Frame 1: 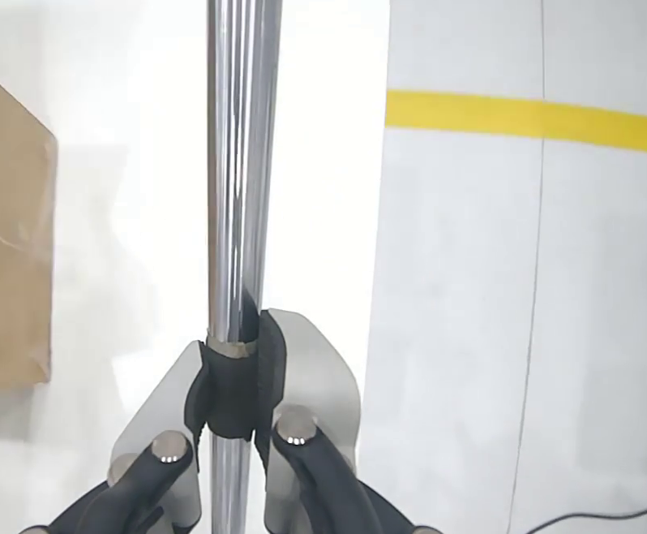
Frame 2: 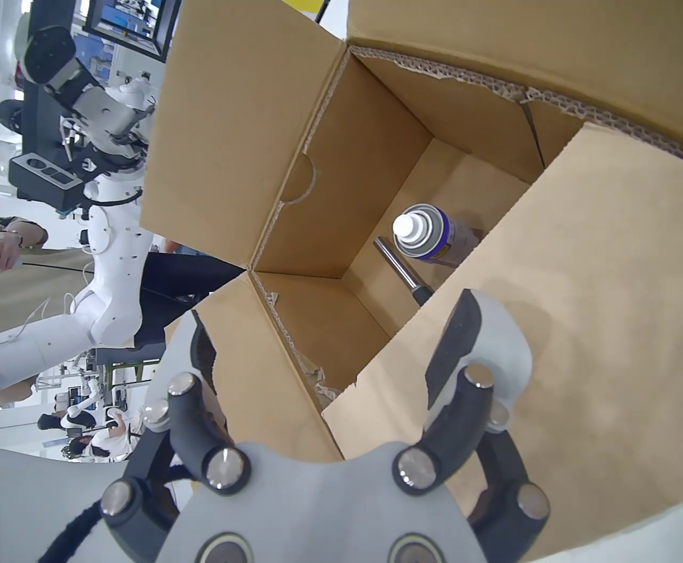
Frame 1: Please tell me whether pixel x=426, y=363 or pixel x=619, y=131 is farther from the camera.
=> pixel x=619, y=131
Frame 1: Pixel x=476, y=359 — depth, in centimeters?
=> 95.6
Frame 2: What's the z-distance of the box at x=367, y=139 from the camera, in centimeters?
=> 26.2
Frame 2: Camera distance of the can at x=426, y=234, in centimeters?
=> 18.6
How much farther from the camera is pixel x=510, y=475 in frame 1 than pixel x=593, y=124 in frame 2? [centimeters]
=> 82.1
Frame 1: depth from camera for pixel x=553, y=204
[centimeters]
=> 105.8
